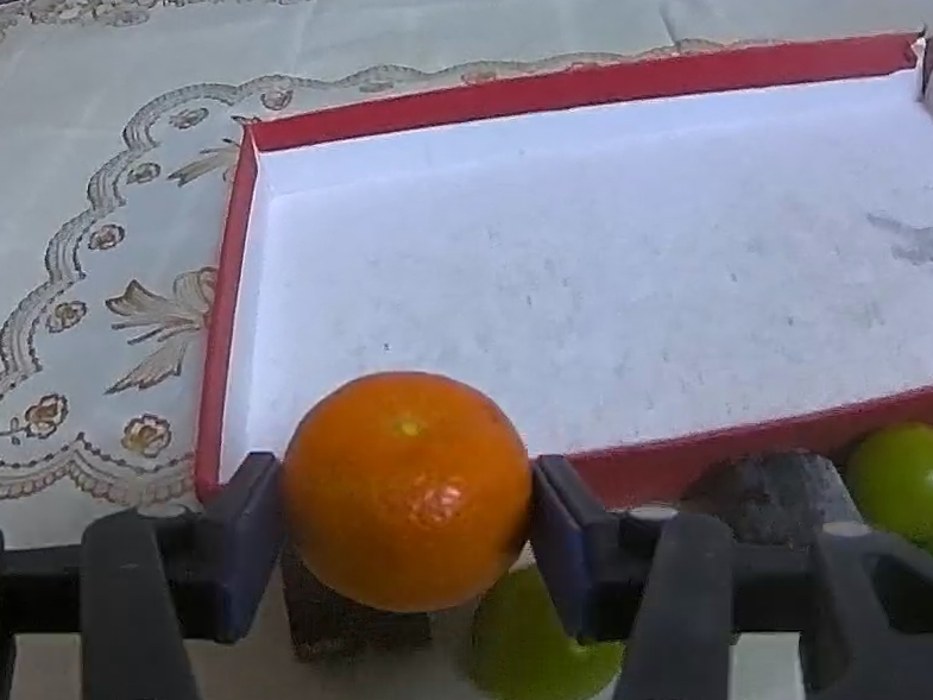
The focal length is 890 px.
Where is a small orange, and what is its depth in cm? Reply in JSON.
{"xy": [403, 478], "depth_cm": 12.9}
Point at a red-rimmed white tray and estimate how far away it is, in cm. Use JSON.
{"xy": [686, 263], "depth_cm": 30.0}
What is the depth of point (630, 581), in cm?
9.7
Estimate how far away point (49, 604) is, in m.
0.089
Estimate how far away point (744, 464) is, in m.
0.202
